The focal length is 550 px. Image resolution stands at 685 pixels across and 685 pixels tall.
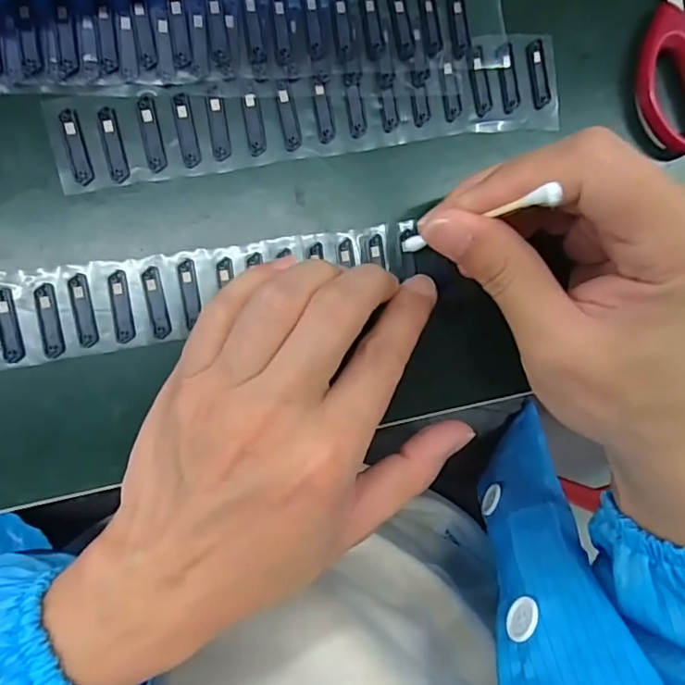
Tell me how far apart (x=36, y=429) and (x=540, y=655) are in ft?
0.752

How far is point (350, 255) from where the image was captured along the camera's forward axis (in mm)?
225

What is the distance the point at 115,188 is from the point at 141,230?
0.71 inches

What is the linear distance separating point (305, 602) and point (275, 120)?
0.208 meters

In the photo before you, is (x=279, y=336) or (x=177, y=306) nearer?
(x=279, y=336)

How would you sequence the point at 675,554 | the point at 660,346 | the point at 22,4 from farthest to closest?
the point at 675,554, the point at 22,4, the point at 660,346

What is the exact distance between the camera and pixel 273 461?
0.564 feet

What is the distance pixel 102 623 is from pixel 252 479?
0.078 m

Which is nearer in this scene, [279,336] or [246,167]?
[279,336]

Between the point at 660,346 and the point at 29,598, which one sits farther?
the point at 29,598

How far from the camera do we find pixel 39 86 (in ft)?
0.660

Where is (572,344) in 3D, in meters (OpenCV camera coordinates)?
(0.074, 0.001, 0.179)

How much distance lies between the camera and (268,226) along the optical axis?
220 mm

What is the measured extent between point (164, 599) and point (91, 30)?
0.671 ft

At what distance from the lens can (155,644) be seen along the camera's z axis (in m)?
0.194

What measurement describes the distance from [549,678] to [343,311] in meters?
0.179

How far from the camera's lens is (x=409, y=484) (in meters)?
0.219

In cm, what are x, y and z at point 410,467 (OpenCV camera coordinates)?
(2.7, 5.0, 22.0)

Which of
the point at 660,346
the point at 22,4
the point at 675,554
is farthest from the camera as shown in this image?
the point at 675,554

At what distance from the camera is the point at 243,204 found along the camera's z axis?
0.218m

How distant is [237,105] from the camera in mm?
216

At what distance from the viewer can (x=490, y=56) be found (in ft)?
0.746

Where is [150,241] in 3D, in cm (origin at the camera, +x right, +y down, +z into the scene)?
(-7.4, -3.9, 21.3)
